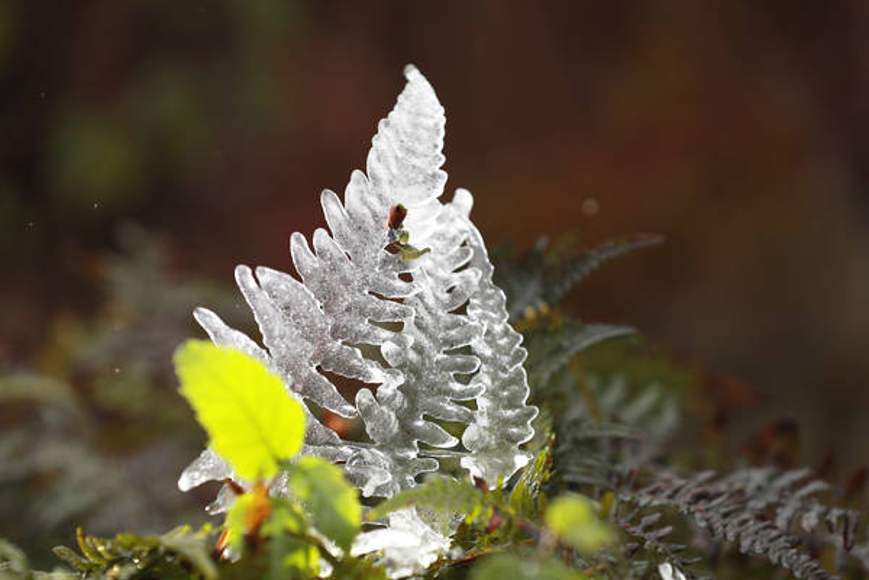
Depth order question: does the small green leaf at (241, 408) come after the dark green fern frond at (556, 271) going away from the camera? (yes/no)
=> no
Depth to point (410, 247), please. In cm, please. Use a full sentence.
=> Along the camera's viewing axis, point (410, 247) is 22.7 centimeters out.
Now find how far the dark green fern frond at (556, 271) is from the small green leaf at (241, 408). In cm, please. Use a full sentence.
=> The direct distance between the small green leaf at (241, 408) and the dark green fern frond at (556, 271) works out to 10.6 centimeters.
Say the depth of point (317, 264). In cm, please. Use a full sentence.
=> Looking through the camera, point (317, 264) is about 22.6 centimeters away.
